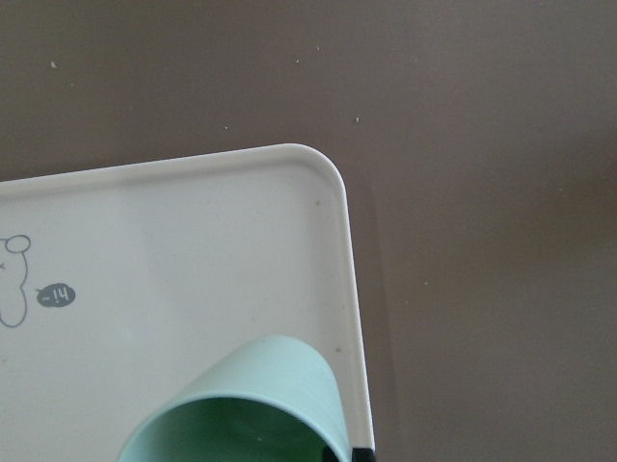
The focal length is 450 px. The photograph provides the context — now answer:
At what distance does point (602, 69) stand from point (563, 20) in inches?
1.45

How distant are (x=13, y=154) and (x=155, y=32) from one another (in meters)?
0.130

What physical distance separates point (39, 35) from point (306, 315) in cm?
26.2

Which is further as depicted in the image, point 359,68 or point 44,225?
point 44,225

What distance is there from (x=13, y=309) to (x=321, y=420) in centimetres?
25.2

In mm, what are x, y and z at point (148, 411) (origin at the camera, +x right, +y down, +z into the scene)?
(-107, 122, 297)

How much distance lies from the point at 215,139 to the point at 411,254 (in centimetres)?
14.5

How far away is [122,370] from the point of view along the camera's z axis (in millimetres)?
298

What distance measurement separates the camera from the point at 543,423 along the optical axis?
0.883 feet

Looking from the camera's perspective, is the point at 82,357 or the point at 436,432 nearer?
the point at 436,432

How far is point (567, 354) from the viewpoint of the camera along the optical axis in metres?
0.267

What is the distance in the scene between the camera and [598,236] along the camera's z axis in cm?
26.3

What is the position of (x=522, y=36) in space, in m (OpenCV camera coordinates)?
(0.127, -0.116, 0.265)

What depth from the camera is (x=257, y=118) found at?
28.6 cm

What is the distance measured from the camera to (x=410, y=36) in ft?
0.897

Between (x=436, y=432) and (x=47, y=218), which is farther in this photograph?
(x=47, y=218)

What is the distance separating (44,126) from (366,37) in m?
0.223

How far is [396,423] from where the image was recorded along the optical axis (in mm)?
280

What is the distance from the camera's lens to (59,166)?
0.303 meters

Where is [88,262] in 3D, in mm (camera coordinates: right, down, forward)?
(-149, 22, 300)

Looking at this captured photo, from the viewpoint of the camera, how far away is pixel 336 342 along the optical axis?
0.282 meters
